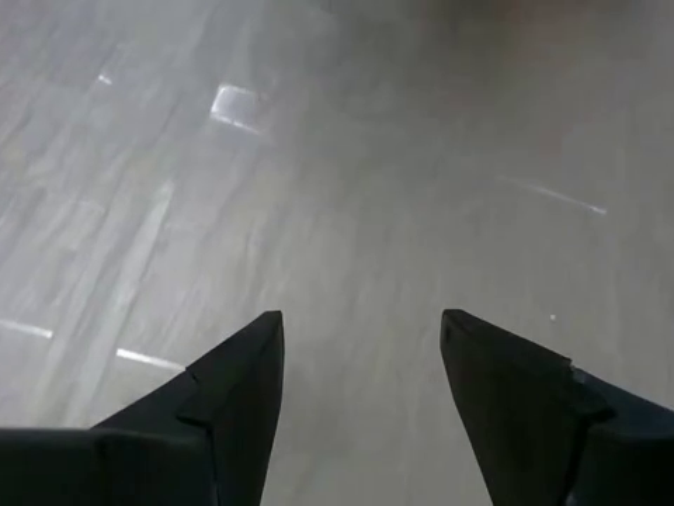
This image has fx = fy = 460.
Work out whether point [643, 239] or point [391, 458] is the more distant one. point [643, 239]
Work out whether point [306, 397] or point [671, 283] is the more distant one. point [671, 283]
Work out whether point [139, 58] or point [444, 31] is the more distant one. point [444, 31]
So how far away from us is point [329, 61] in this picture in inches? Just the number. 10.1
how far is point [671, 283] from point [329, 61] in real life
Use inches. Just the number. 9.4
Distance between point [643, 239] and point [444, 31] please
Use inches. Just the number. 6.9
